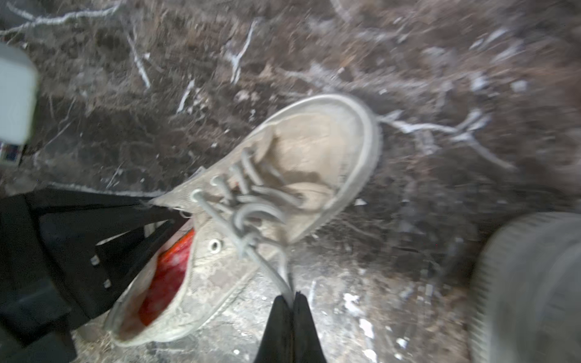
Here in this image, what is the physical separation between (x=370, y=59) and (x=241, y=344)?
286 millimetres

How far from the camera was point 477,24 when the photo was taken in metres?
0.197

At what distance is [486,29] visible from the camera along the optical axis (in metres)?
0.195

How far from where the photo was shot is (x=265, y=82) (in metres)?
0.226

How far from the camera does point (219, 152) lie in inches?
8.79

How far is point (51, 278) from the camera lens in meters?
0.083

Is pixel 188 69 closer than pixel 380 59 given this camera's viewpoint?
No

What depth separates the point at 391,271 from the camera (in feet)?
0.585

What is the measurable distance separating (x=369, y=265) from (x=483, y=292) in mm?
78

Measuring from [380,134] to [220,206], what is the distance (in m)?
0.156

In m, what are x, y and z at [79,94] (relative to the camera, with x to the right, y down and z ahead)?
(-0.280, -0.108, 0.271)

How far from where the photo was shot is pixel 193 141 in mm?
231

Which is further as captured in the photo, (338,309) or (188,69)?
(188,69)

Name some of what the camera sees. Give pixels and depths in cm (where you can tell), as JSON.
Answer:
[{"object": "grey lace", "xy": [274, 278]}, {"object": "red insole", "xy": [168, 278], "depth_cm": 15.2}]

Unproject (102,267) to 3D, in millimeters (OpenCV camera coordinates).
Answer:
(-110, 47, 117)

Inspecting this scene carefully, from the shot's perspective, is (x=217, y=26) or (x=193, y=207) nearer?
(x=193, y=207)

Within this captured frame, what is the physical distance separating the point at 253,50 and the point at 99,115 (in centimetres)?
21.2

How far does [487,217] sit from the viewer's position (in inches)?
6.78
